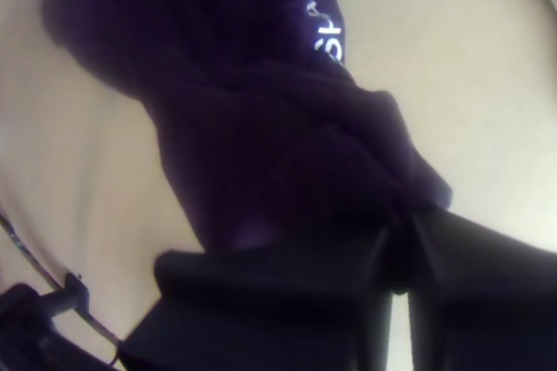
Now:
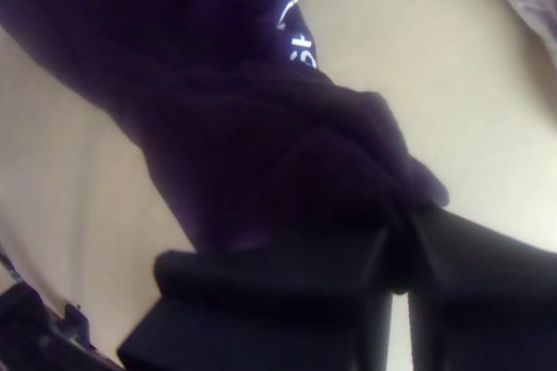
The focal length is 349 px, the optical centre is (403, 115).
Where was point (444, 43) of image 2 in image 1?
[481, 38]
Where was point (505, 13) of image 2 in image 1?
[546, 13]
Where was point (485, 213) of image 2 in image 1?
[505, 217]
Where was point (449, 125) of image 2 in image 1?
[479, 124]
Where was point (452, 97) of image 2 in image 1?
[485, 95]
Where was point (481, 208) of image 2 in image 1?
[502, 211]
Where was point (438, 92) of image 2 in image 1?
[471, 88]
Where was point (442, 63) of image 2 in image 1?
[478, 58]
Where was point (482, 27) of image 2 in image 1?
[521, 25]
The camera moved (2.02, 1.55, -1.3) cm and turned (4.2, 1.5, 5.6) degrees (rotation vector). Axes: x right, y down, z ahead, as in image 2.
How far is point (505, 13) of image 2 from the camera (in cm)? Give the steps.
In image 1: (546, 13)
Lens distortion: too large to triangulate
Depth ≈ 37.2 cm
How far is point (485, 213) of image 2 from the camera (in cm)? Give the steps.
In image 1: (505, 217)
Lens distortion: too large to triangulate
Depth ≈ 31.6 cm
